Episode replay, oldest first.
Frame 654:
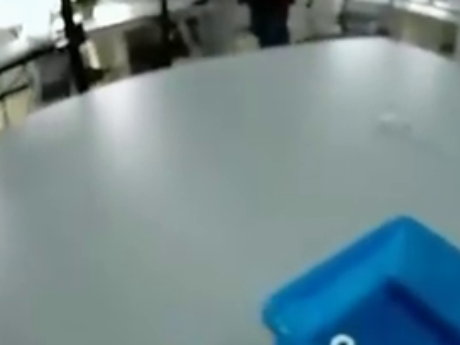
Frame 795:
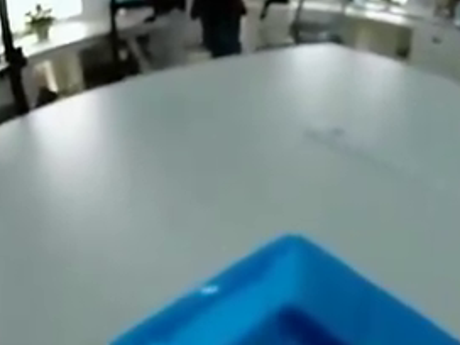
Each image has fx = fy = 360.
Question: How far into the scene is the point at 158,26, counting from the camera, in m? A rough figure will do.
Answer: 2.02 m

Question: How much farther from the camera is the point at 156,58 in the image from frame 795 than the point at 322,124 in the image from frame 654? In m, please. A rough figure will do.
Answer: 1.68 m

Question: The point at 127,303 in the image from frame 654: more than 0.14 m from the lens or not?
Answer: yep

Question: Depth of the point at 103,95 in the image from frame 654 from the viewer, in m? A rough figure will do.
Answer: 0.64 m

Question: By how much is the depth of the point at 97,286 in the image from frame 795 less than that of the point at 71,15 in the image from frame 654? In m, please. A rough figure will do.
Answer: 0.54 m

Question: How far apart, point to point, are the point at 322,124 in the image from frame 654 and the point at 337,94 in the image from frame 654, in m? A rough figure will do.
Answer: 0.13 m

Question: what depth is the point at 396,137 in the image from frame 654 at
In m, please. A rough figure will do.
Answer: 0.42 m

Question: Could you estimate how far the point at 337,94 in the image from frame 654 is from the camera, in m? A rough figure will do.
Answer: 0.55 m

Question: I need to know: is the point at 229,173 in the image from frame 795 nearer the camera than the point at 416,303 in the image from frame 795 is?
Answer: nope

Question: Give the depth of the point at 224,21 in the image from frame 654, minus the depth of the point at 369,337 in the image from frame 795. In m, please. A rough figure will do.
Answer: 2.02 m

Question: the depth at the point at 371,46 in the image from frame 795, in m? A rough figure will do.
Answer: 2.99 m

